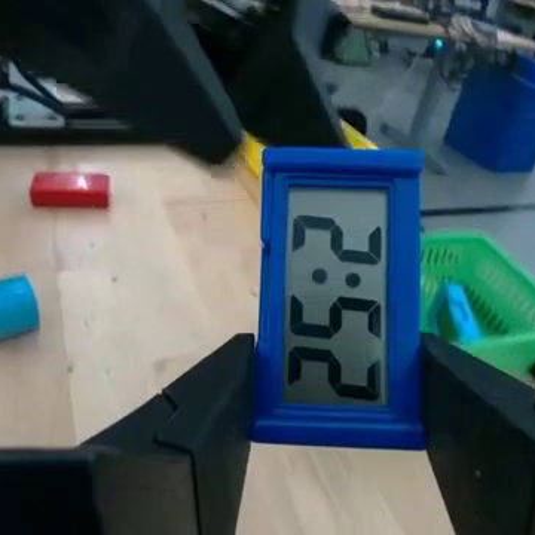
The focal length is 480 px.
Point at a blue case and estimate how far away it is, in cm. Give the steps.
Location: (309, 424)
Endpoints: (337, 445), (345, 149)
Apparent span = √((345 − 337)² + (445 − 149)²) = 296 px
Real span ≈ 6.0 cm
Depth = focal length × real span ÷ apparent span = 480 × 6.0 ÷ 296 = 9.7 cm
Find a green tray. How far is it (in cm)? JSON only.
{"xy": [525, 321], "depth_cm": 34.0}
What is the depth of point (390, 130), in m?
3.00
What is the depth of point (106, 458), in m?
0.04
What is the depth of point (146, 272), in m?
0.36
